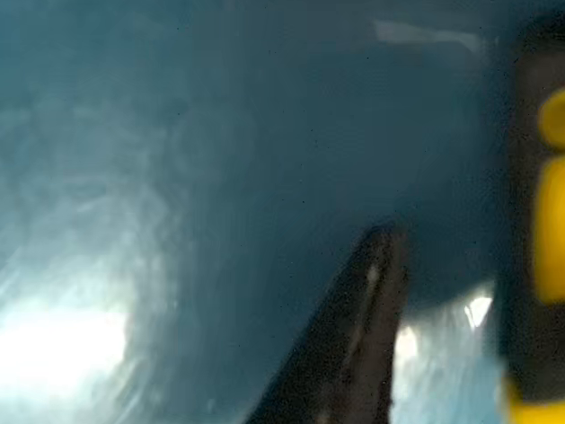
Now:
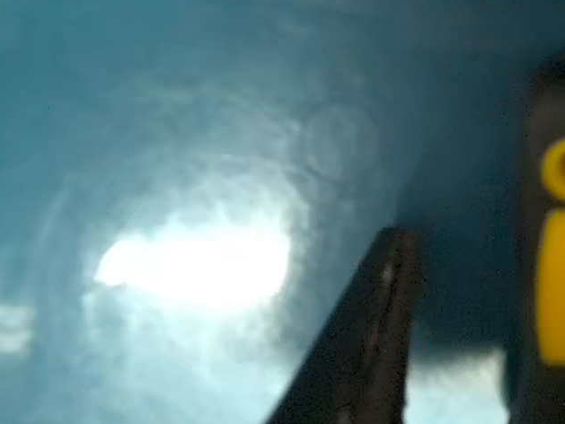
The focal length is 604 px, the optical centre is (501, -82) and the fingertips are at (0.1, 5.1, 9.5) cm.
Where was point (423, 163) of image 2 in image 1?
[311, 152]
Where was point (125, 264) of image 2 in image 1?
out of view
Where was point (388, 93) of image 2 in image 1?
[265, 84]
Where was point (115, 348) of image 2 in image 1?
out of view
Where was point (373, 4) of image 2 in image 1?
out of view
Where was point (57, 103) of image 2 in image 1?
out of view
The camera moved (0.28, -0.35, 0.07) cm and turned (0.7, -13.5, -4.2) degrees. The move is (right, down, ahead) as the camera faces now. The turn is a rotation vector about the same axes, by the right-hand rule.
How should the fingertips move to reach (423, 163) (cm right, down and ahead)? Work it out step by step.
Match in image 1: (311, 152)
Lens distortion: small
With the camera's turn undone = (311, 152) rotated by (-0.7, 13.5, 4.2) degrees = (443, 140)
Disparity in y = 140 - 163 = -23 px
Pixels from centre = 140 - (-82) = 222 px
Depth = (focal length * move down - pixels from centre * move ahead) / disparity = (604 * (-0.35) - 222 * 0.07) / (-23) = (-211.4 - 15.54) / (-23) = -226.94 / (-23) = 9.9 cm
Right of the camera ≈ -1.3 cm
Down from the camera ≈ 3.7 cm
From the fingertips = (right, down, depth) - fingertips = (-1.3, 3.7, 9.9) - (0.1, 5.1, 9.5) = (-1.4, -1.4, 0.4) cm
Between the fingers? maybe
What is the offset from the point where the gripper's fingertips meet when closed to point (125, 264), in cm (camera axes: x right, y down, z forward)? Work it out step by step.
Match in image 1: out of view, so can't triangulate
Estimated depth ≈ 9.2 cm
Right of the camera ≈ -5.8 cm
Down from the camera ≈ 4.9 cm
From the fingertips = (right, down, depth) - fingertips = (-5.8, 4.9, 9.2) - (0.1, 5.1, 9.5) = (-5.9, -0.2, -0.3) cm
Between the fingers? no
